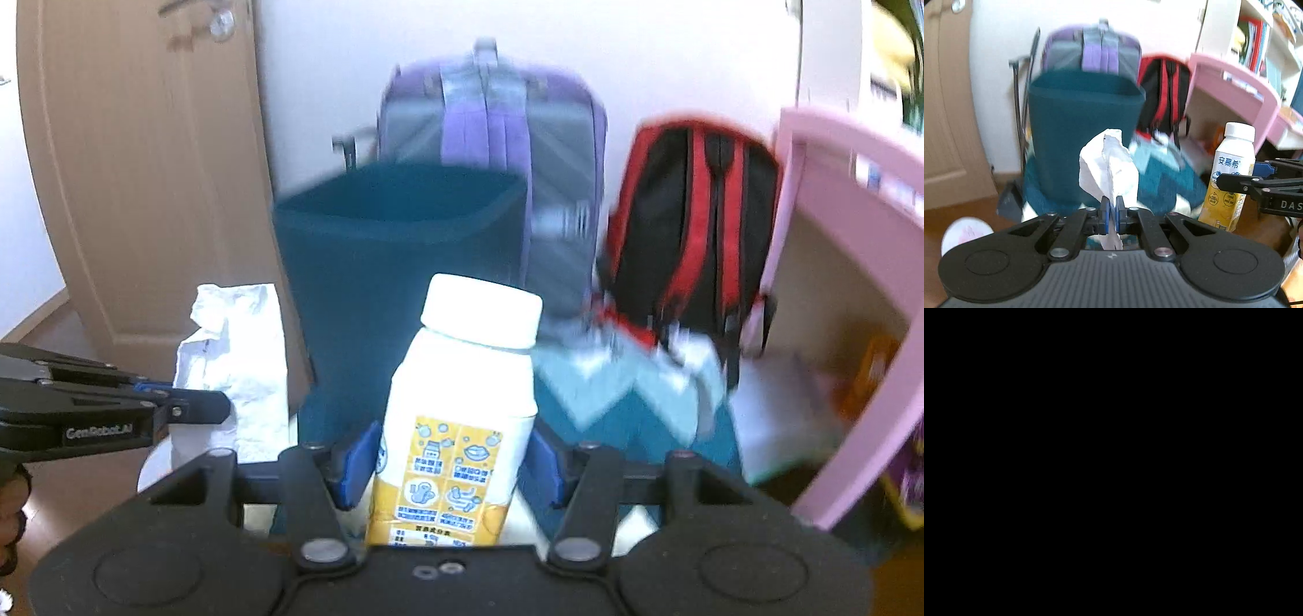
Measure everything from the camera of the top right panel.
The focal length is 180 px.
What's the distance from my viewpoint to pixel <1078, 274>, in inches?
roughly 1.8 inches
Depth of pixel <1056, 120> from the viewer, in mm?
roughly 286 millimeters
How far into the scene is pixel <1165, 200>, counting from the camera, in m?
roughly 0.513 meters
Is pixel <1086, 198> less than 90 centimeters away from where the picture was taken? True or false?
true
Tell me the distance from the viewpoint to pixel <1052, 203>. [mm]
roughly 426 millimeters
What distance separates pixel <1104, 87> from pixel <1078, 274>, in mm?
roughly 480 millimeters
